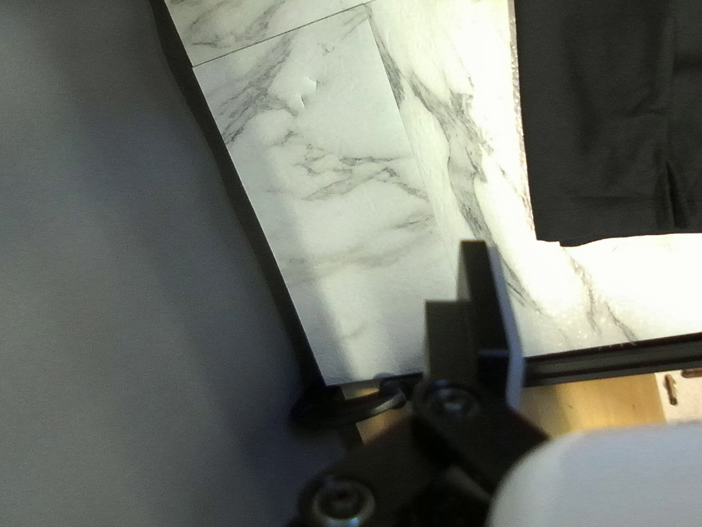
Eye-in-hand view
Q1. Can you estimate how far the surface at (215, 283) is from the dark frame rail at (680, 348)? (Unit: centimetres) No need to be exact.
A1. Around 38 cm.

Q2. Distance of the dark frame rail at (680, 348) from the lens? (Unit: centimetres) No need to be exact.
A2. Around 53 cm.

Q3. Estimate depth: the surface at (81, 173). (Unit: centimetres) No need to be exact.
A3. Around 50 cm.

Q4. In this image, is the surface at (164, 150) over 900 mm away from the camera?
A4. No.

